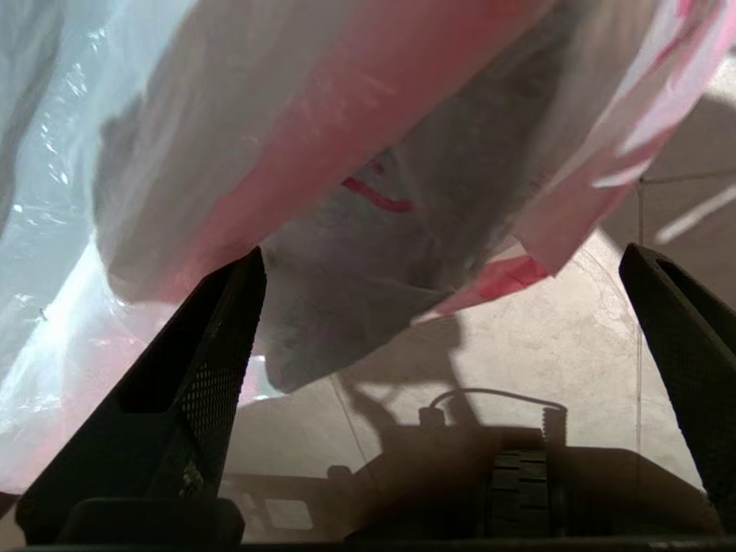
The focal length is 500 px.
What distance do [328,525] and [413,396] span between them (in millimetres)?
306

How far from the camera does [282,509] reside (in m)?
0.713

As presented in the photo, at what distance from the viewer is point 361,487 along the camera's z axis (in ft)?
2.095

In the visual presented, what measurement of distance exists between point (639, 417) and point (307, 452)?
15.08 inches

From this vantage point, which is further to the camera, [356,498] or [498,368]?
[356,498]

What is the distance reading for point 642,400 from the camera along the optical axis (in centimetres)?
44.8

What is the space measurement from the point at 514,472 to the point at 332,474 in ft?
0.862

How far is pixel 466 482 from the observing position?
577 millimetres

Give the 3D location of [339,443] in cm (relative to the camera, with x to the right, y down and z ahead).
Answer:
(-3.4, 20.0, 60.1)

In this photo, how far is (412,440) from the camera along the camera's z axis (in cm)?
56.4

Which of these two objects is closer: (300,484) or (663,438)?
(663,438)

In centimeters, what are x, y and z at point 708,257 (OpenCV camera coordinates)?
(25.8, -1.4, 35.9)

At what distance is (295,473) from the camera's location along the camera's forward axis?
0.657 metres

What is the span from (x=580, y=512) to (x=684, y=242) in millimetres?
342

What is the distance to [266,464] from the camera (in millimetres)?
662

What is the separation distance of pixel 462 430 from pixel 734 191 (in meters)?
0.342

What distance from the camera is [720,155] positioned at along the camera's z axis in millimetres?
318

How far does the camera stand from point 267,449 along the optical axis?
642mm

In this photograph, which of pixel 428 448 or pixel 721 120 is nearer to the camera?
pixel 721 120

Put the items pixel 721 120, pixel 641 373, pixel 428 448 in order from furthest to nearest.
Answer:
1. pixel 428 448
2. pixel 641 373
3. pixel 721 120

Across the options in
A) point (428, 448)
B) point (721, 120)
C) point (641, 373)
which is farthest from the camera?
point (428, 448)

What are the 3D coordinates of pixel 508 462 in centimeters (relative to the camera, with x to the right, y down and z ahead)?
(13.6, 18.1, 47.4)
